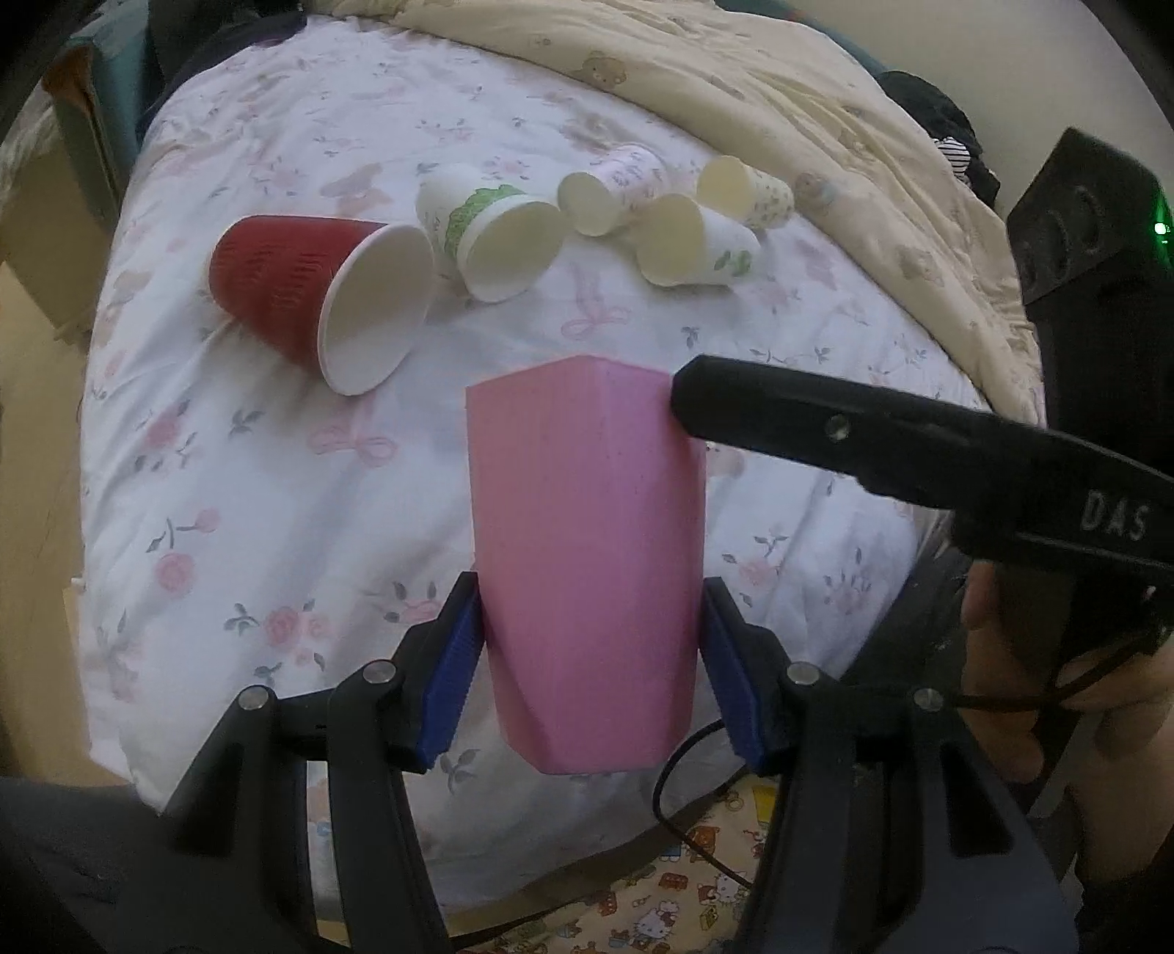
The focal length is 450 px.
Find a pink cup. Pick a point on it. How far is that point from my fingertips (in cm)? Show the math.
Where the fingertips would meet: at (588, 589), depth ≈ 13.1 cm
Pink cup: at (588, 481), depth ≈ 9.1 cm
Forward = object depth - fingertip depth = 9.1 - 13.1 = -4.0 cm
Right of the fingertips ≈ 0.0 cm
Down from the fingertips ≈ -3.3 cm
Distance = √(forward² + right² + down²) = √((-4.0)² + 0.0² + (-3.3)²) = 5.2 cm
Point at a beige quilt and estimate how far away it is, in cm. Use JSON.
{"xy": [862, 157], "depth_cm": 45.8}
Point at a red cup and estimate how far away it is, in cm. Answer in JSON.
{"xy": [336, 293], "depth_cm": 14.8}
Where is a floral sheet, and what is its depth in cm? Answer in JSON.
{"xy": [271, 528], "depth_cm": 16.8}
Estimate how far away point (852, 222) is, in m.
0.384
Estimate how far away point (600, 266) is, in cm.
29.8
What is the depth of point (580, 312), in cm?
27.9
